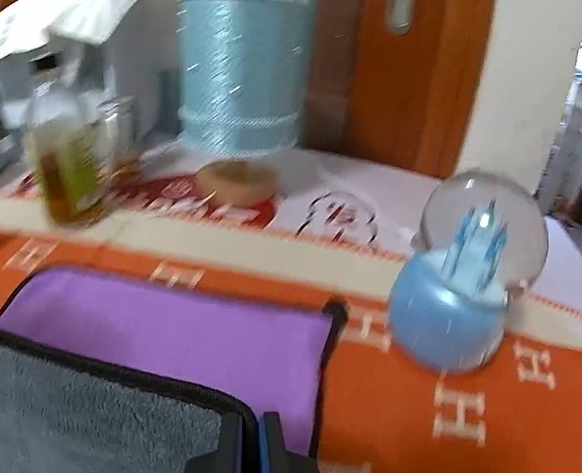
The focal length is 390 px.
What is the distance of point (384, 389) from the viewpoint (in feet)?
0.864

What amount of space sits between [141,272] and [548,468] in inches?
15.40

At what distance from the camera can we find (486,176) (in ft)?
0.801

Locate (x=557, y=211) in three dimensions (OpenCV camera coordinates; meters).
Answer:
(2.143, -0.331, 2.598)

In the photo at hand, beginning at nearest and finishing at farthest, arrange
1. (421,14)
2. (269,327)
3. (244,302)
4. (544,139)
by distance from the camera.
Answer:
(269,327)
(244,302)
(421,14)
(544,139)

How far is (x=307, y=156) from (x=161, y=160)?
0.222 meters

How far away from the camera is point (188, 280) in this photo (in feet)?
1.104

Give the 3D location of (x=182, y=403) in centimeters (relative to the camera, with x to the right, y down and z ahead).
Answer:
(-3.7, 5.7, 12.0)

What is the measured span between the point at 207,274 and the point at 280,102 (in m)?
0.196

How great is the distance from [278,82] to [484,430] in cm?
36.5

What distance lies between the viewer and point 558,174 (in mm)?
2380

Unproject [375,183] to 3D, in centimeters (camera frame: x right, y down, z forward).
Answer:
(12.3, -7.9, 55.3)

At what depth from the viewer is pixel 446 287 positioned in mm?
259

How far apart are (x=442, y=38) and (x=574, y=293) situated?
39.8 cm

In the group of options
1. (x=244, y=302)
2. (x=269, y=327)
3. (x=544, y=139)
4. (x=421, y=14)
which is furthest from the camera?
(x=544, y=139)

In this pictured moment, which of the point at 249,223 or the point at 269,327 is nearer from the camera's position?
the point at 269,327

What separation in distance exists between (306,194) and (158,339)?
0.943ft

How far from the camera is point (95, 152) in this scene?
1.227 ft

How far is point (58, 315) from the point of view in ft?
0.906

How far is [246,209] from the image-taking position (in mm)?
452

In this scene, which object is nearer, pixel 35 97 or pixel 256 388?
pixel 256 388

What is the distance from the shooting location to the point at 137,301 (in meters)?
0.299

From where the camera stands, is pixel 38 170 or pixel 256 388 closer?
pixel 256 388
